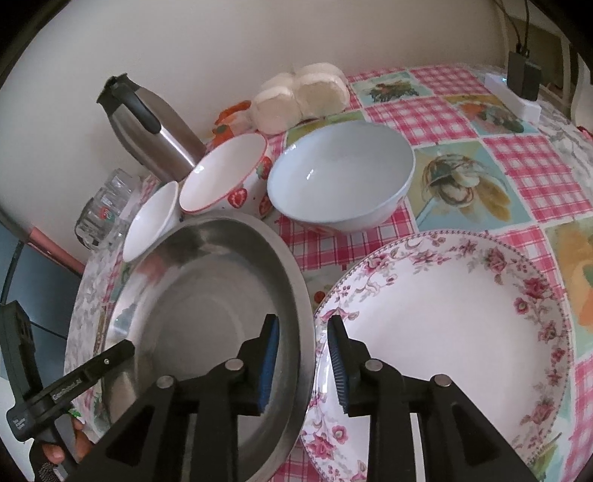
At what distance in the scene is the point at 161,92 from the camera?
421 millimetres

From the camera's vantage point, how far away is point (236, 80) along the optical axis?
16.78 inches

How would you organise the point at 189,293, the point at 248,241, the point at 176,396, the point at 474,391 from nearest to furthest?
the point at 176,396
the point at 474,391
the point at 248,241
the point at 189,293

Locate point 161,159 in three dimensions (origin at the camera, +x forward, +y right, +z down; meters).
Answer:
(0.381, -0.266, -0.167)

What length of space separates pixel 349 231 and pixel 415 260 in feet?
0.159

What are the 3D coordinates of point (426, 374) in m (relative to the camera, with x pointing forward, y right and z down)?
(0.107, 0.080, 0.080)

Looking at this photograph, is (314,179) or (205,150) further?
(205,150)

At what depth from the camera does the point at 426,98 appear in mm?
256

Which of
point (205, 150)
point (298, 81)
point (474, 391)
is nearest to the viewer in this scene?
point (474, 391)

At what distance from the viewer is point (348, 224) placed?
13.7cm

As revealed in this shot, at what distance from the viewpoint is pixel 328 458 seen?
0.087 m

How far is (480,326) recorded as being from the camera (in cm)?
10.5

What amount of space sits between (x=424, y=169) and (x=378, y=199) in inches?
3.18

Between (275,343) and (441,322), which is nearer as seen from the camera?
(275,343)

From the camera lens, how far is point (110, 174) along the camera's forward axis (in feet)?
1.804

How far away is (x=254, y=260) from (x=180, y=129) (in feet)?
1.244

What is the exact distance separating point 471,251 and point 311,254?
0.419ft

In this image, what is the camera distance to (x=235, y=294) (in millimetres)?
171

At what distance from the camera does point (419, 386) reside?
6.2cm

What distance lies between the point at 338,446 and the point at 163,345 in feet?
0.574

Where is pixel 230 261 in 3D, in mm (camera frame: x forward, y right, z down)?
(187, -55, 17)

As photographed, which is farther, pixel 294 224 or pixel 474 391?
pixel 294 224

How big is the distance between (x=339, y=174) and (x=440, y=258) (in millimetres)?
109
